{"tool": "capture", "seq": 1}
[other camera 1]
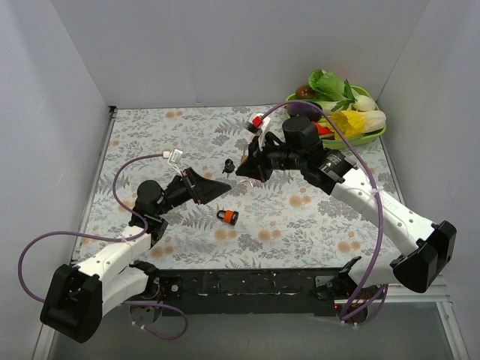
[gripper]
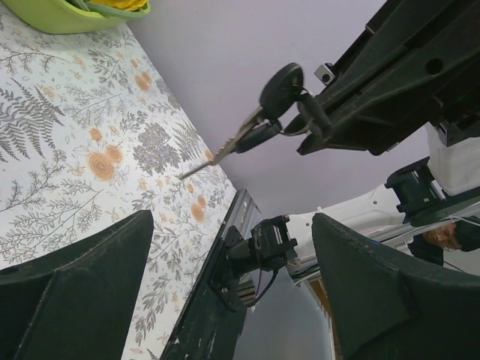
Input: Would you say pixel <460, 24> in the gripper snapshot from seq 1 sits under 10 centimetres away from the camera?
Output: no
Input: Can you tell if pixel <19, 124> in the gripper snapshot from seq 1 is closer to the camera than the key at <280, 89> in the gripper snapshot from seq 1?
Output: no
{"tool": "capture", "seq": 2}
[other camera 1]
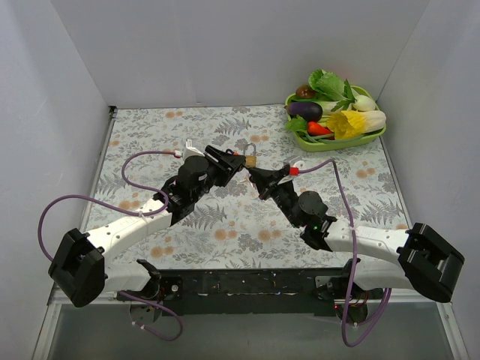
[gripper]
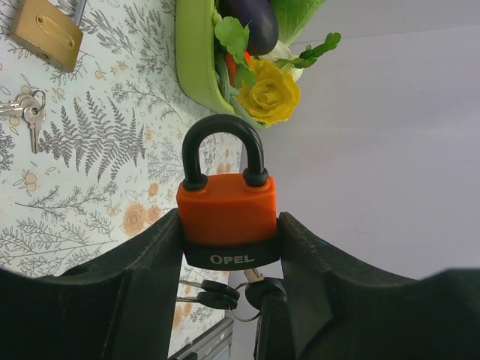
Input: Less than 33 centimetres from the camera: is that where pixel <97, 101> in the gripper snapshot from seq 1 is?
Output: no
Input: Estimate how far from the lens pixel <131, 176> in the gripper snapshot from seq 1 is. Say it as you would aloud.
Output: forty-seven centimetres
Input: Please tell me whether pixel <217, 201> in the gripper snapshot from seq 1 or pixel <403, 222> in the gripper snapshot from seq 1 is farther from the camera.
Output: pixel <217, 201> in the gripper snapshot from seq 1
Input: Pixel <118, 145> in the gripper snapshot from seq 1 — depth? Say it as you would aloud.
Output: forty-eight centimetres
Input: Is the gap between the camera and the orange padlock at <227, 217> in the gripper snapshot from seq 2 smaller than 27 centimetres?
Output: yes
